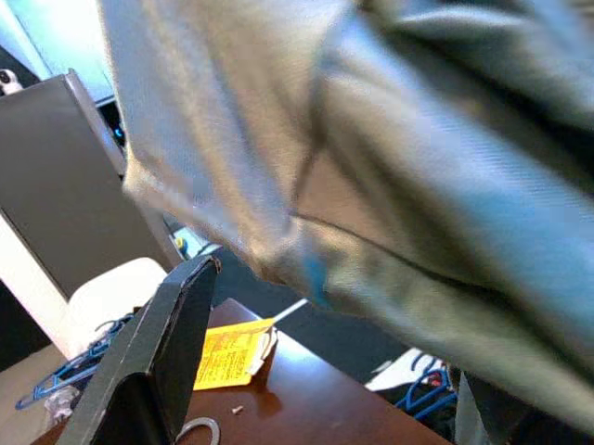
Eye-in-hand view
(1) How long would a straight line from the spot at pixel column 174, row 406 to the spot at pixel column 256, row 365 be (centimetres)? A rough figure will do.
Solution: approx. 45 centimetres
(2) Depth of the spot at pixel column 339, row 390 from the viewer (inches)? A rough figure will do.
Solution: approx. 17 inches
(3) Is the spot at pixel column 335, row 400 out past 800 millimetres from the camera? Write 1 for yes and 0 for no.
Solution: 0
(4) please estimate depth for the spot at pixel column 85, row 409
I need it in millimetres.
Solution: approx. 62 millimetres
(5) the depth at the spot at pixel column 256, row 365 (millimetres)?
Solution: approx. 502 millimetres
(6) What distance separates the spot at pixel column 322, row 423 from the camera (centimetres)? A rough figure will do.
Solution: approx. 40 centimetres
